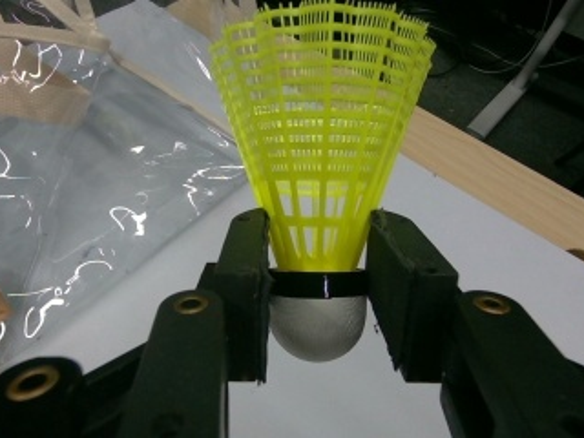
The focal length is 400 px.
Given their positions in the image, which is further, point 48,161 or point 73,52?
point 48,161

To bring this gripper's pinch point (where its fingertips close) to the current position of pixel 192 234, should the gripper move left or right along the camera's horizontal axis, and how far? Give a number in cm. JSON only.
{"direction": "left", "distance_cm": 8.1}

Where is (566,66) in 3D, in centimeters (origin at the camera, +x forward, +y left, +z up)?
(161.8, -111.8, 62.1)

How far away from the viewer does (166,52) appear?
416 mm

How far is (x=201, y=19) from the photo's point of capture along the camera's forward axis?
18.19 inches

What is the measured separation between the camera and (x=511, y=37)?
1676 mm

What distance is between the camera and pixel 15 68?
24.3 cm

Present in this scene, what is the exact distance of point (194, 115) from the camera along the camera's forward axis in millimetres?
365

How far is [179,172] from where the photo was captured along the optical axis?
32.7 centimetres

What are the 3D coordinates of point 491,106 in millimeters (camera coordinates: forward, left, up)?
(1393, -700, 394)

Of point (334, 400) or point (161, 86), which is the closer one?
point (334, 400)

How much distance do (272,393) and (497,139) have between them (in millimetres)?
1366

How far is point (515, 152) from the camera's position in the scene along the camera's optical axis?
1315mm

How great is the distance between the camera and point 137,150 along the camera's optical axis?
0.34m

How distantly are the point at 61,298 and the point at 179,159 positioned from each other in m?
0.14

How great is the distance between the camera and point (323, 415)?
0.766 feet

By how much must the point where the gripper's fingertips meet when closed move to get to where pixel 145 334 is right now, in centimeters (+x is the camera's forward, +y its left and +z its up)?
(13.8, 10.0, -6.7)

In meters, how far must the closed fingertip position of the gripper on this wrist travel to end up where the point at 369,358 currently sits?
0.17

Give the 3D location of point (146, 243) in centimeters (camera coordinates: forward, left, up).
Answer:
(28.6, 10.5, -1.8)

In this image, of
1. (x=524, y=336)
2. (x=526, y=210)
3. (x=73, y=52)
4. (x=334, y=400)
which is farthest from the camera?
(x=526, y=210)

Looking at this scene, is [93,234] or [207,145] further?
[207,145]

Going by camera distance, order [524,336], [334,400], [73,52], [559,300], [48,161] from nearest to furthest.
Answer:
[524,336] → [334,400] → [73,52] → [559,300] → [48,161]

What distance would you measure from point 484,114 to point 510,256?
1232mm

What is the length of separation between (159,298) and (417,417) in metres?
0.18

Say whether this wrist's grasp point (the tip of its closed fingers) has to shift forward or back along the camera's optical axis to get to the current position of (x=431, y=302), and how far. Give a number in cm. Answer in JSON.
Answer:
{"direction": "back", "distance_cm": 4.0}

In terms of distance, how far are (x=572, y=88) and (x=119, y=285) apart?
6.018 ft
